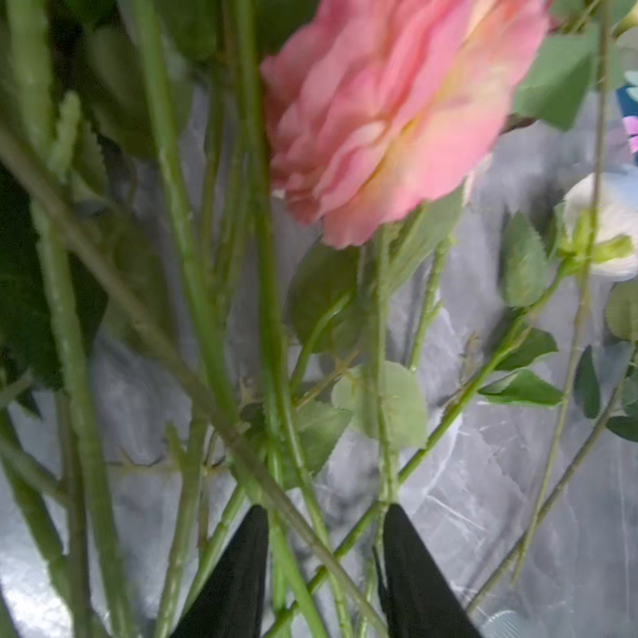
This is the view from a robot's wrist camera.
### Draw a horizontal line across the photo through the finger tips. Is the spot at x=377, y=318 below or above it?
above

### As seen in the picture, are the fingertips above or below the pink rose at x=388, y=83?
below

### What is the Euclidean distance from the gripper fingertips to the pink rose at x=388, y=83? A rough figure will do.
4 inches

